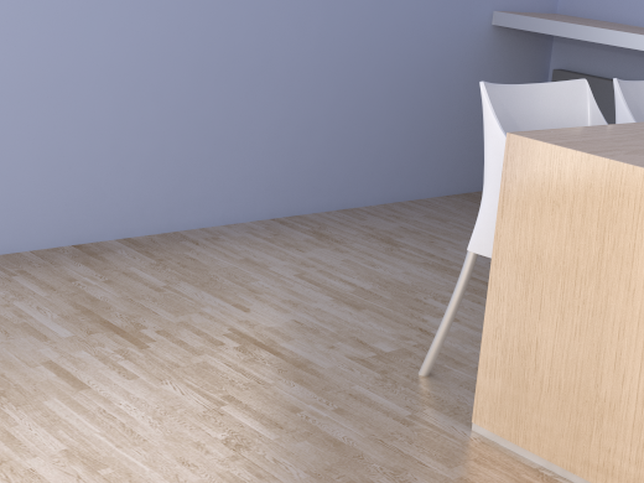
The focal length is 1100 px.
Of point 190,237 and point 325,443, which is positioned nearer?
point 325,443

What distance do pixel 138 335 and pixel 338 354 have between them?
1.78 ft

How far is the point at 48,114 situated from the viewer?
11.8 ft

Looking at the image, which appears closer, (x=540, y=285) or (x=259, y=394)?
(x=540, y=285)

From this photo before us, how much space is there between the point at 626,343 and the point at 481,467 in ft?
1.45

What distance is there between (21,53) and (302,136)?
1.19 metres

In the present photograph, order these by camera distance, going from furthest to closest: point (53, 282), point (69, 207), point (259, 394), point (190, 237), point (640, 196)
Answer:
point (190, 237) → point (69, 207) → point (53, 282) → point (259, 394) → point (640, 196)

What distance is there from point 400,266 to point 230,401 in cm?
128

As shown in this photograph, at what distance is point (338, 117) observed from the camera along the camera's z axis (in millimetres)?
4385

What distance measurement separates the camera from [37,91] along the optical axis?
11.6 ft

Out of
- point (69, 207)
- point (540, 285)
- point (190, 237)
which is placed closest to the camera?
point (540, 285)

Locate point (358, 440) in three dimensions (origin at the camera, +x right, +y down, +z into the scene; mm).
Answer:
(85, 447, 2529)

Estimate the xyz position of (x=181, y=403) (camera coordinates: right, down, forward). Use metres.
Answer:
(-0.32, 0.37, 2.66)

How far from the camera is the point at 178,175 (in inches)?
156

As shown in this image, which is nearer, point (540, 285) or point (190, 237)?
point (540, 285)

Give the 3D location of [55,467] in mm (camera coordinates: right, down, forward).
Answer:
(-533, 452, 2329)

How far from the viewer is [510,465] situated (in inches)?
96.9

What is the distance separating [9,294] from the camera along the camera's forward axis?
328cm

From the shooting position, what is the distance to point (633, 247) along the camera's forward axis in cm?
220

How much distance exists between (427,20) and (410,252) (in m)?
1.12

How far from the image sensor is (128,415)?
2.58 metres

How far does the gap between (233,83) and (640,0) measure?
6.41 feet

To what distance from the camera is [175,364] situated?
9.42 ft
